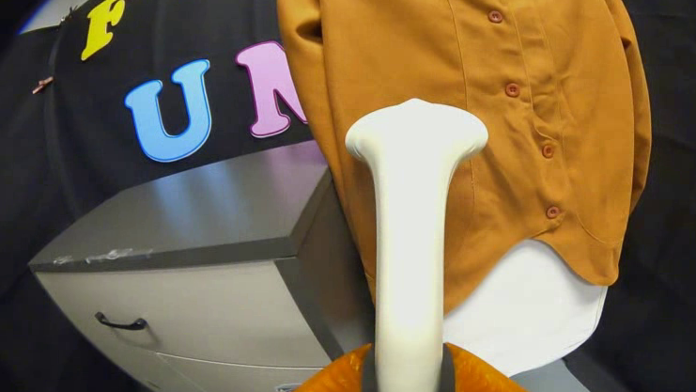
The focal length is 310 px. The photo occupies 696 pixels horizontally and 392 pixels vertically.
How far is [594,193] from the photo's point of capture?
0.928 ft

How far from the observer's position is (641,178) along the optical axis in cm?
28.6

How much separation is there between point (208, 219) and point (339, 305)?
150 millimetres

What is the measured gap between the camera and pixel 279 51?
30.40 inches

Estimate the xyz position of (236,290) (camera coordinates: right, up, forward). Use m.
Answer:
(-0.095, -0.085, 0.231)

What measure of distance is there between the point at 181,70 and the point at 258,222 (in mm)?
827

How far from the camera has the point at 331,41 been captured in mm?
287

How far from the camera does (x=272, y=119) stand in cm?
84.6

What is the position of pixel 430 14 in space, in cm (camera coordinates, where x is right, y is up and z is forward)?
(7.3, 22.1, 26.1)

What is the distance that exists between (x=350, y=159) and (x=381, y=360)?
0.758 feet

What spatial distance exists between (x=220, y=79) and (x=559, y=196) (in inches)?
34.79

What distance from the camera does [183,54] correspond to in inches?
28.94

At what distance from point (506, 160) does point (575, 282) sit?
0.761 ft

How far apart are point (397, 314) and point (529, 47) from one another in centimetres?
33.2

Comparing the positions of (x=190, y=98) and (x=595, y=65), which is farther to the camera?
(x=190, y=98)

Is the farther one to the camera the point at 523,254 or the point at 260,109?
the point at 260,109

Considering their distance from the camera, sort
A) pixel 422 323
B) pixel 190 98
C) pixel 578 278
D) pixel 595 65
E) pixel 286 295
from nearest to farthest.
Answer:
1. pixel 422 323
2. pixel 286 295
3. pixel 595 65
4. pixel 578 278
5. pixel 190 98

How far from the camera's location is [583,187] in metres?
0.284

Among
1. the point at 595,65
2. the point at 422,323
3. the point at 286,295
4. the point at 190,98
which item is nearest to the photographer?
the point at 422,323

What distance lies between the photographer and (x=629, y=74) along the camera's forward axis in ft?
0.802

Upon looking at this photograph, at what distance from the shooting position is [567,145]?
28.2 cm

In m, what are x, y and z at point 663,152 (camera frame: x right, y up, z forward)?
(0.714, 0.143, 0.421)

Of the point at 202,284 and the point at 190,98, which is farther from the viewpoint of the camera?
the point at 190,98
